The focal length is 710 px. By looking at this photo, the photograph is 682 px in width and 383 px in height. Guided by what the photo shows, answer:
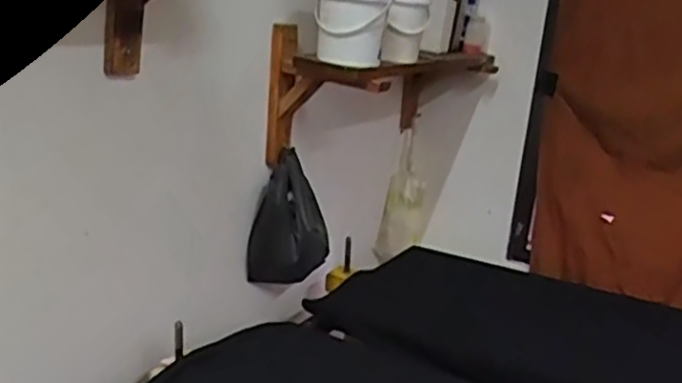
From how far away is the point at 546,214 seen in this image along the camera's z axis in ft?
5.367

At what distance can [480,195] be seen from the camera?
173.3cm

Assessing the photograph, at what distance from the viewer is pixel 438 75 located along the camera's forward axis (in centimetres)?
161.3

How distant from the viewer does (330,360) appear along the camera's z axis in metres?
1.106

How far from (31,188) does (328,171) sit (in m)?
0.828

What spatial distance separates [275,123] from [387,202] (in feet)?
1.773

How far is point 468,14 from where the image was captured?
1.545 meters

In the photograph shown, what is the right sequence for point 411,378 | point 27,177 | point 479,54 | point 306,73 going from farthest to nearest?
1. point 479,54
2. point 306,73
3. point 411,378
4. point 27,177

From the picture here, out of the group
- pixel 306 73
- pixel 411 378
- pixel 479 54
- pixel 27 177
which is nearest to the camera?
pixel 27 177

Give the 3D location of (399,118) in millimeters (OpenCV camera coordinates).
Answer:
(139, -173, 1693)

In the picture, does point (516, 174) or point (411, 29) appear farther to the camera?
point (516, 174)

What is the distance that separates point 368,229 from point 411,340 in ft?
1.872

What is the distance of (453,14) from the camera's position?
4.962 feet

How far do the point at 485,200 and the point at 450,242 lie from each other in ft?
0.458

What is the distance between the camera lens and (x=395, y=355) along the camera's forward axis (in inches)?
46.24

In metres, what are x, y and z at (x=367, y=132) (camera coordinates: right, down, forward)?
(0.062, -0.138, 1.676)

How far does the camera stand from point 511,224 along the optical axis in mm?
1734

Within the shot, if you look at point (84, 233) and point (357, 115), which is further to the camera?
point (357, 115)

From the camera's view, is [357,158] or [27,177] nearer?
[27,177]

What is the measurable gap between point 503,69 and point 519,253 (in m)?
0.446

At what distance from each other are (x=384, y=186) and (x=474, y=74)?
0.346 meters

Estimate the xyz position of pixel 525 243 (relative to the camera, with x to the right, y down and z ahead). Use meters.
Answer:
(0.441, 0.124, 1.706)

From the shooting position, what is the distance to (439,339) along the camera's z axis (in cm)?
120.0
